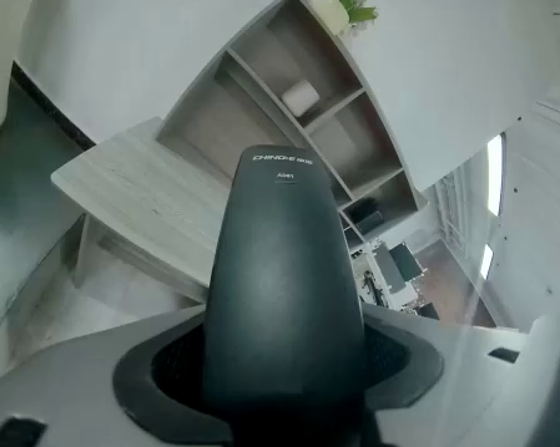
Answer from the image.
Need depth of the grey wooden table at pixel (150,197) from the camera.
0.386 meters.
depth from camera for the spot at (142,223)
0.342 meters.
Measure how far the spot at (417,218) and the grey wooden table at pixel (150,197) are from each other.
4.939 meters.
The spot at (257,96) closer than the spot at (309,239)? Yes or no?
No.
Is the spot at (354,245) nearer the camera than the spot at (379,334) is? Yes or no?
No.
Find the distance between the spot at (417,218) and the camera.
3.851 meters.
